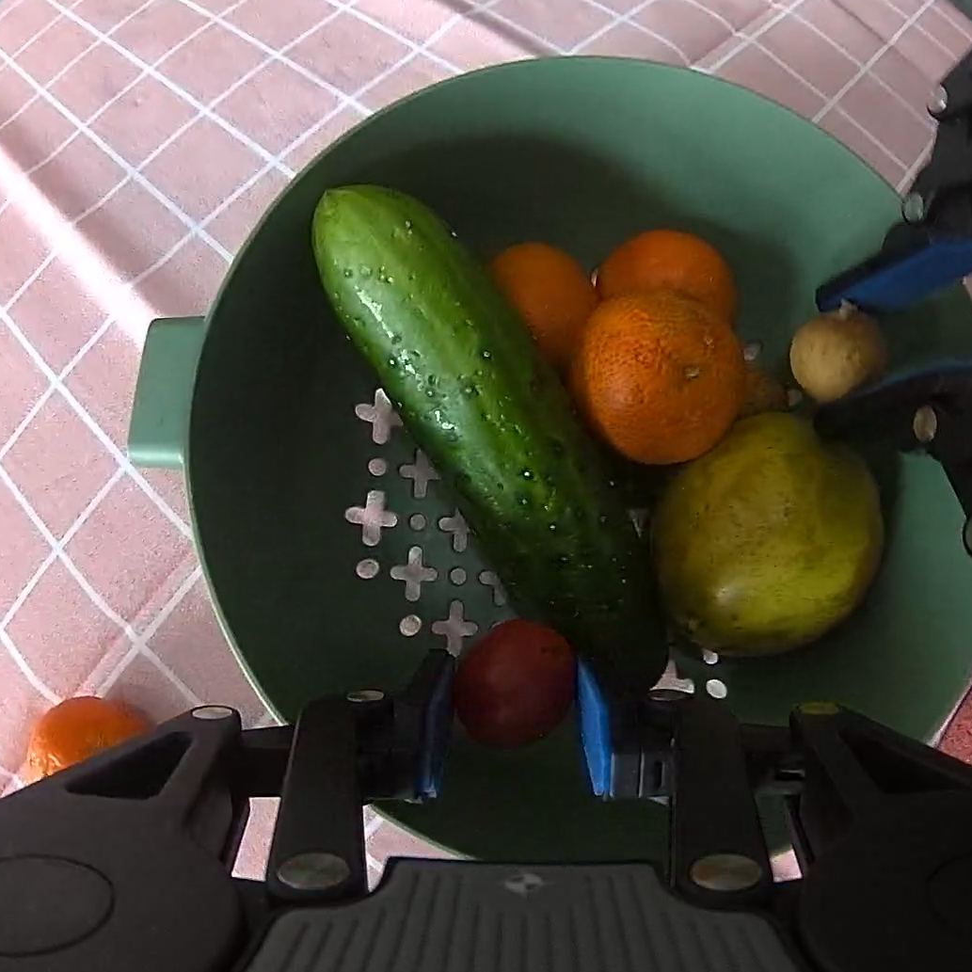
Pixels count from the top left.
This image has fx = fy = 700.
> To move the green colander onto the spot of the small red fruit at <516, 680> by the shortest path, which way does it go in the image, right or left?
right
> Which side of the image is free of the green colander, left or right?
right
